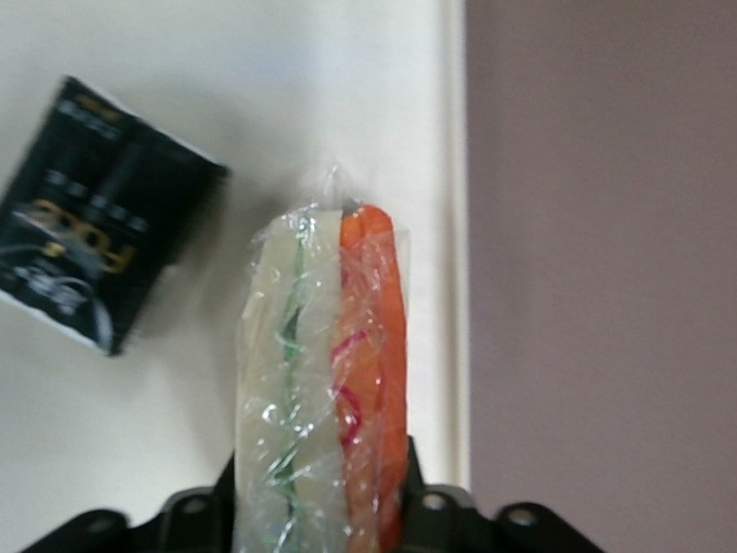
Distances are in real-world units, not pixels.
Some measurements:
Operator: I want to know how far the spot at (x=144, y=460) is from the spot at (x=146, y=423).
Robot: Straight line: 1.6 cm.
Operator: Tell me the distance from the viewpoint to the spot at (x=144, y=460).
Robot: About 19.6 cm.
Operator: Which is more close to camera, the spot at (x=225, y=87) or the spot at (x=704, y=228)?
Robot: Going with the spot at (x=225, y=87).
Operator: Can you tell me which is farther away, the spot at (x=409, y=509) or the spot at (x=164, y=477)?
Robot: I think the spot at (x=164, y=477).
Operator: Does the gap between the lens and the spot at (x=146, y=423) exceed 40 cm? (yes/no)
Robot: No.
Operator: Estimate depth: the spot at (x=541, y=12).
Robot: About 20.1 cm.
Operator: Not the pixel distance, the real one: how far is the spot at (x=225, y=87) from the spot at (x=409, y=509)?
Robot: About 15.8 cm.
